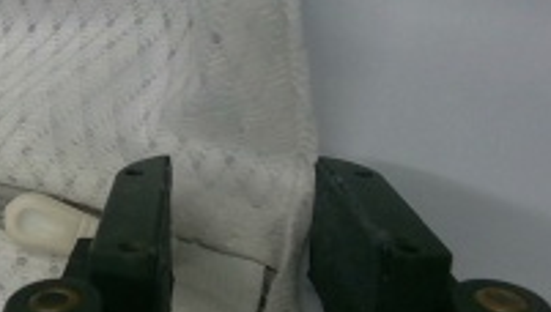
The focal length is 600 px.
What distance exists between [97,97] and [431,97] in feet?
0.225

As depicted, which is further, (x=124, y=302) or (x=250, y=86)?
(x=250, y=86)

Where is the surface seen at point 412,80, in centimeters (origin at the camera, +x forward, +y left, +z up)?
(12.6, -2.7, 1.5)

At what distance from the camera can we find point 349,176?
9.3 cm

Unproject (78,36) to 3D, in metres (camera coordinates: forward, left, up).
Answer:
(0.132, 0.045, 0.027)

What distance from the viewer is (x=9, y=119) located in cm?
12.3

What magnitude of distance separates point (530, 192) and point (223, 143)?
0.193 ft

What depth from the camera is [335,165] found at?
9.7 cm

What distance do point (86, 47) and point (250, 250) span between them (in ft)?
0.203

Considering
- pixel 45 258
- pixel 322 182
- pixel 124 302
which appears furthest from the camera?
pixel 45 258

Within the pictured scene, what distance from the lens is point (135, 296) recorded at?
0.070 m

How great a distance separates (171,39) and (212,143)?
0.028m

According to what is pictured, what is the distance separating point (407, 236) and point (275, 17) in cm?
5.4

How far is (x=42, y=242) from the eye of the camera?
110 millimetres

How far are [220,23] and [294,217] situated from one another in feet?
0.142

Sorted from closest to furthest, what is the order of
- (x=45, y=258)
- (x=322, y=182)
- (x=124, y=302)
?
(x=124, y=302), (x=322, y=182), (x=45, y=258)

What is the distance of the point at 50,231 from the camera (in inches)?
4.30

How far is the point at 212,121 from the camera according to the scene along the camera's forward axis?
0.373 feet

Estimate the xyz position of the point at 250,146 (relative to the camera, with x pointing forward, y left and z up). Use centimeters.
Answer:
(10.9, 0.5, 0.2)

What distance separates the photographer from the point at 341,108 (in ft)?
0.404

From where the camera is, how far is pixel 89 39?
0.131m

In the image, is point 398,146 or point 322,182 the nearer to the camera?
point 322,182

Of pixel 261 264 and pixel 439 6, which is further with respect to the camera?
pixel 439 6
